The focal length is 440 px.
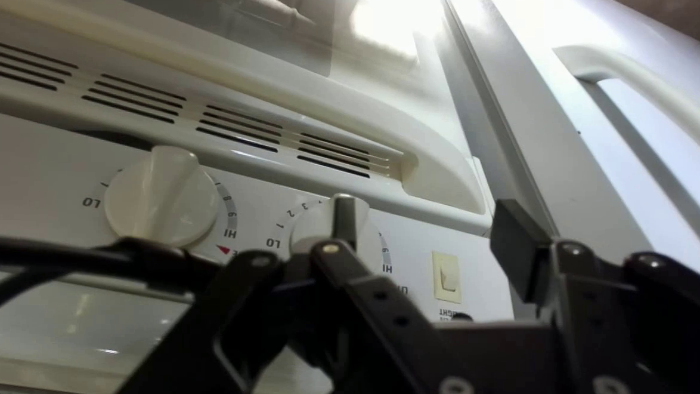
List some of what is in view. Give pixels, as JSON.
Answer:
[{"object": "round knob", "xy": [315, 225]}]

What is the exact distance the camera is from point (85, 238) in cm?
20.0

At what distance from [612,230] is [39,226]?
11.76 inches

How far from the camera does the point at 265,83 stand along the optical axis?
0.27 metres

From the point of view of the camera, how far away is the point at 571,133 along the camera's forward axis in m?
0.31

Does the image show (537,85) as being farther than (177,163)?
Yes

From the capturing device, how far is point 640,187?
274 mm

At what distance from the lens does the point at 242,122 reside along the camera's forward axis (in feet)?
0.92

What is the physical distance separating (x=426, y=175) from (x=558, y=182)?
9.5cm

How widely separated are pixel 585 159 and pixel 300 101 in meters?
0.19

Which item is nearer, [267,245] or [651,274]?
[651,274]

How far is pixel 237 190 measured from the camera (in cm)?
23.9

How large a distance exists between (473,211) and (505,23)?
25.2 cm

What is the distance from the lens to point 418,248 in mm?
265

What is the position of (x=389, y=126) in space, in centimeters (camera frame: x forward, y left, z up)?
(29.6, -2.6, 4.8)

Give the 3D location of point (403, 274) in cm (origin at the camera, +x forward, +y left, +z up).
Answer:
(24.9, -3.0, -4.4)

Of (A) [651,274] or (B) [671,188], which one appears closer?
(A) [651,274]

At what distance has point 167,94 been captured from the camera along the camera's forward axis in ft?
0.91
